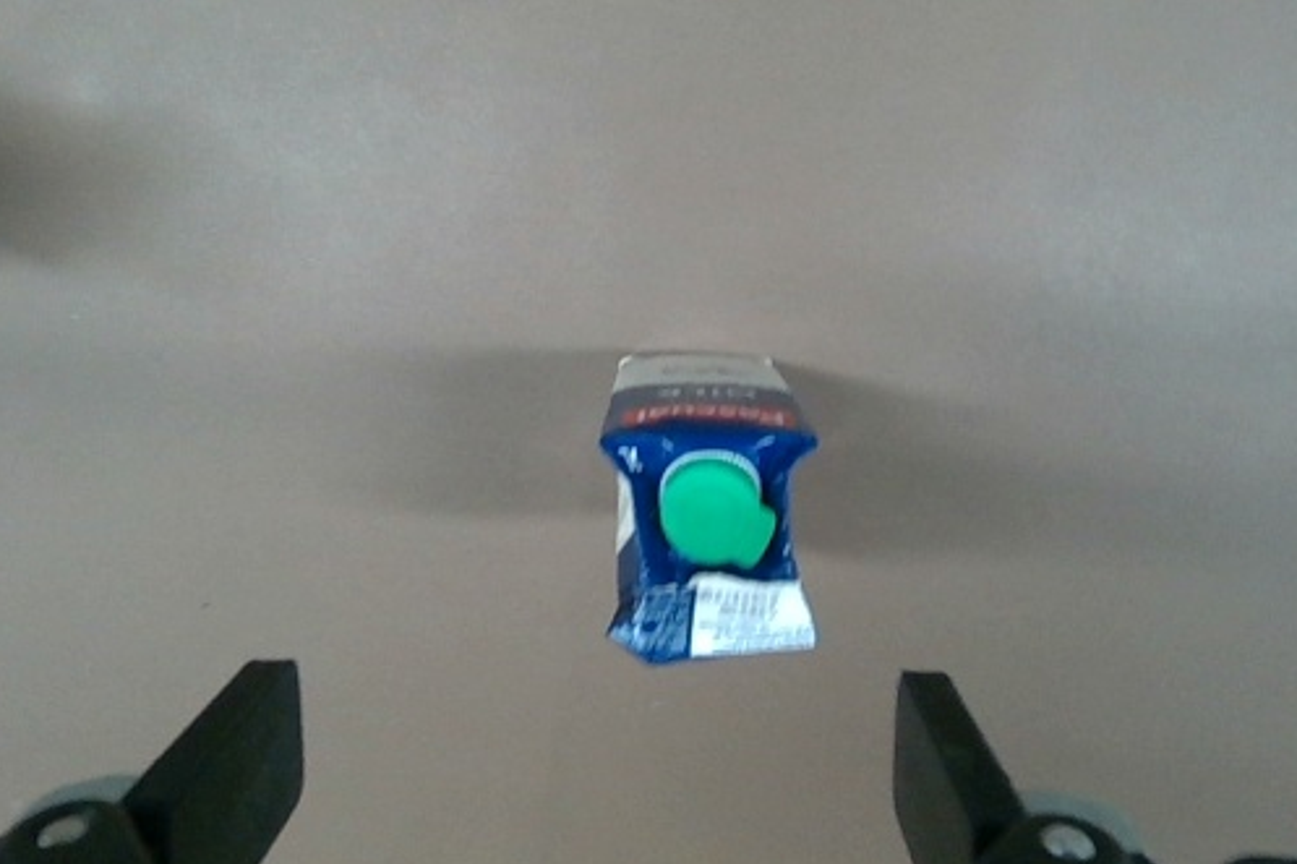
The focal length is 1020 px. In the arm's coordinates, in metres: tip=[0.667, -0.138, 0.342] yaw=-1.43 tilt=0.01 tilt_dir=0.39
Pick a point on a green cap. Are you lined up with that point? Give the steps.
Green cap: pixel (716, 520)
Where the gripper would land: (633, 502)
Offset right in the image: about 0.027 m
Offset up in the image: about -0.005 m
Image right, in the arm's axes = (cos(yaw), sin(yaw)) = (cos(-1.43), sin(-1.43)) = (0.140, -0.990)
Image up, in the arm's axes = (-sin(yaw), cos(yaw)) = (0.990, 0.140)
Move = offset right * image right + offset up * image up = 0.027 * (0.140, -0.990) + (-0.005) * (0.990, 0.140) = (-0.001, -0.027) m
Goal = tip + move = (0.667, -0.138) + (-0.001, -0.027) = (0.666, -0.165) m
Distance to move = sqrt((-0.001)^2 + (-0.027)^2) = 0.027 m
Lined up (within 0.02 m)? 0.027 >= 0.02, so no
